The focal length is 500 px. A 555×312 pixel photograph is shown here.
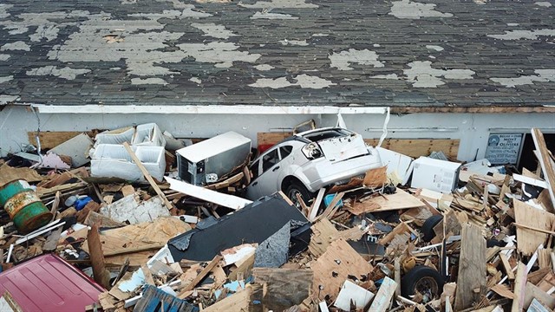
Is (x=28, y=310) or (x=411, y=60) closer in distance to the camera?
(x=28, y=310)

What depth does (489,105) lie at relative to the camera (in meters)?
12.4

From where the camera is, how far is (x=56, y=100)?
12266 mm

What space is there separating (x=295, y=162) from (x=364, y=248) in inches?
113

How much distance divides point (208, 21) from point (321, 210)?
8.03 metres

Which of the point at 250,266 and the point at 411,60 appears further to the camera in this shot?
the point at 411,60

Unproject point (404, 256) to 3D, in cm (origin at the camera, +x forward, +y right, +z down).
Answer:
(829, 212, 167)

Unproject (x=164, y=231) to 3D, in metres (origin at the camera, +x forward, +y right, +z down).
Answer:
(9.93, -2.27, 1.52)

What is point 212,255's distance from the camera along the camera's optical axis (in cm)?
843

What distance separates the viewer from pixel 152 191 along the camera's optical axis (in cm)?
1150

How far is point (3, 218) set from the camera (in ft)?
34.3

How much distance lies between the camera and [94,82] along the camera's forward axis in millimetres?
12898

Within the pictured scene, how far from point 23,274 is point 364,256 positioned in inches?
216

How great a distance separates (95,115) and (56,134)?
1.19 meters

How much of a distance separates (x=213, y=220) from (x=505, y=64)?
9.64 m

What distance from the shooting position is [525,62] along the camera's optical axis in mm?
13930

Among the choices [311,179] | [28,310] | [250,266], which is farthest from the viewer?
[311,179]

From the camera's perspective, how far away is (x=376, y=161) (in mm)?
11180

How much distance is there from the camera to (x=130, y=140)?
12.5 m

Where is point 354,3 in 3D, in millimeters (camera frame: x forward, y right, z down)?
(16750, 2591, -5138)

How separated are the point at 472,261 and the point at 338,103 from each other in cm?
547

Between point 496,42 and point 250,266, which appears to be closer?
point 250,266

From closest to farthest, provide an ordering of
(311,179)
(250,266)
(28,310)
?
(28,310), (250,266), (311,179)
